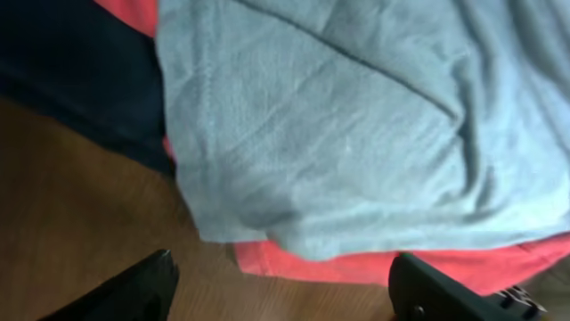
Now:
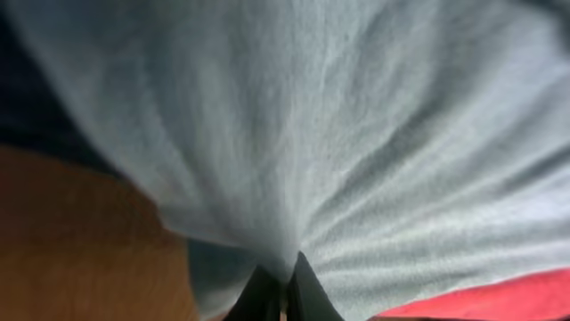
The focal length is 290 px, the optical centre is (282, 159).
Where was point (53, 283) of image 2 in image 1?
[94, 270]
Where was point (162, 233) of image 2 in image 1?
[186, 225]
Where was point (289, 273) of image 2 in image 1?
on the gripper
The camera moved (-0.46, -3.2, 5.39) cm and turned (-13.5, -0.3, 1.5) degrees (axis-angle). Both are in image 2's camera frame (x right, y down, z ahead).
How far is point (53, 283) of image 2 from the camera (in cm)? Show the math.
Match in image 1: (94, 270)
Lens distortion: small
Without the rotation = (94, 270) rotated by (13.5, 0.3, -1.5) degrees = (109, 201)
Parallax in y = 201 - 283 = -82 px
Pixels from centre = 201 - 159 = 42 px
Depth = (focal length × move down - pixels from centre × move ahead) / parallax = (290 × (-3.2) - 42 × 5.39) / (-82) = (-928 - 226.38) / (-82) = -1154.38 / (-82) = 14.1 cm
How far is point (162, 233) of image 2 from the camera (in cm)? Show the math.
Match in image 1: (186, 225)
Lens distortion: small
Without the rotation = (186, 225) rotated by (13.5, 0.3, -1.5) degrees = (191, 158)
Parallax in y = 158 - 233 = -75 px
Pixels from centre = 158 - 159 = -1 px
Depth = (focal length × move down - pixels from centre × move ahead) / parallax = (290 × (-3.2) - (-1) × 5.39) / (-75) = (-928 - (-5.39)) / (-75) = -922.61 / (-75) = 12.3 cm
